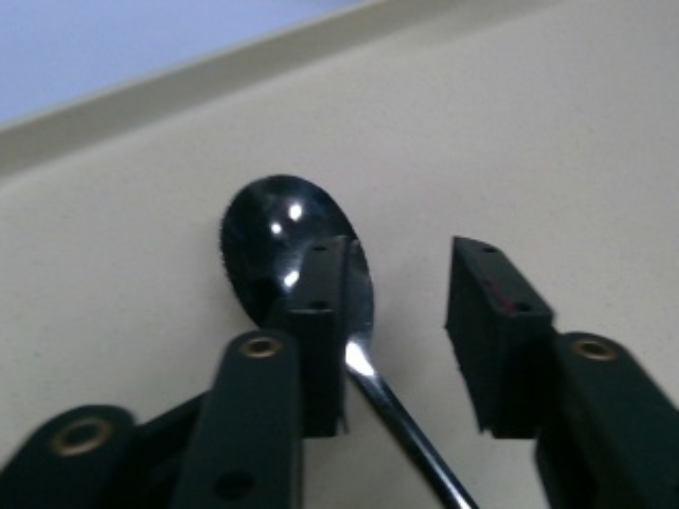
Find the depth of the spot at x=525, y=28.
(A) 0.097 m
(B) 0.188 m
(B)
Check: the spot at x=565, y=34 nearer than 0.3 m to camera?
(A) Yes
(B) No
(A)
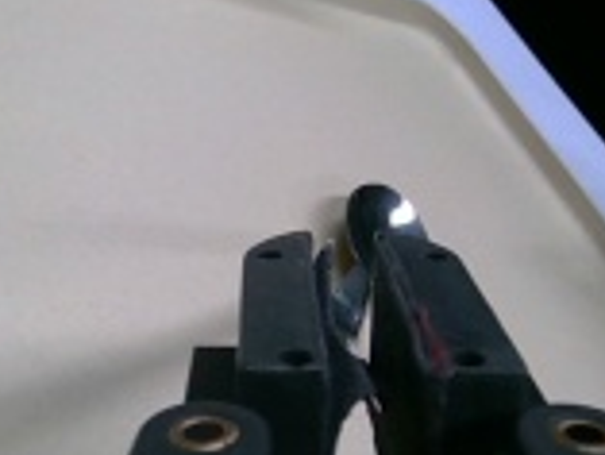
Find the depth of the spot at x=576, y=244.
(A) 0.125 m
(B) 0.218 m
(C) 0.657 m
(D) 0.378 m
(D)
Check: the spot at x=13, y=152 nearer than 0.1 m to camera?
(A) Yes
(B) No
(B)
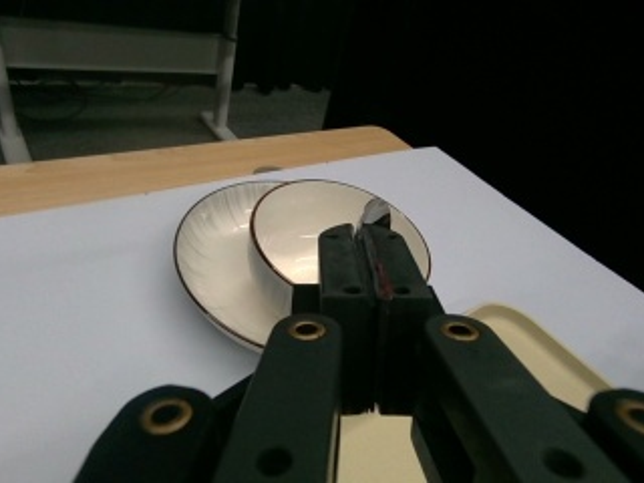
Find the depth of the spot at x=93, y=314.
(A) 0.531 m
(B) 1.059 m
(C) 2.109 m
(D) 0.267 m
(D)
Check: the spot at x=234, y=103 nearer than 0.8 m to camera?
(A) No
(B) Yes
(A)
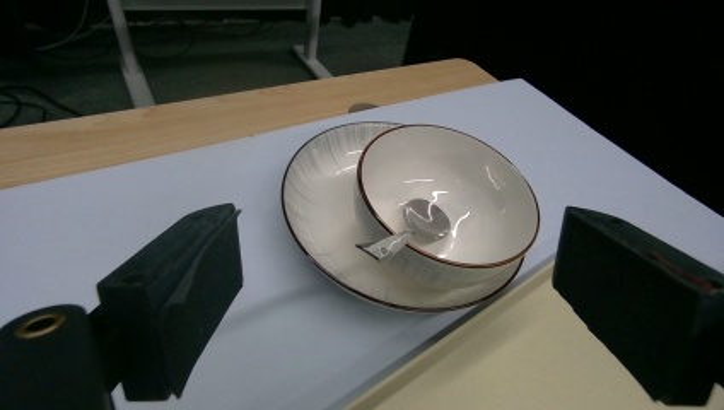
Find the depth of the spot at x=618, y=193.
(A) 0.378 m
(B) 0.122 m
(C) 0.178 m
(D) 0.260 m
(A)
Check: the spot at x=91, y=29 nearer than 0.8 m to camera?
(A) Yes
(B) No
(B)
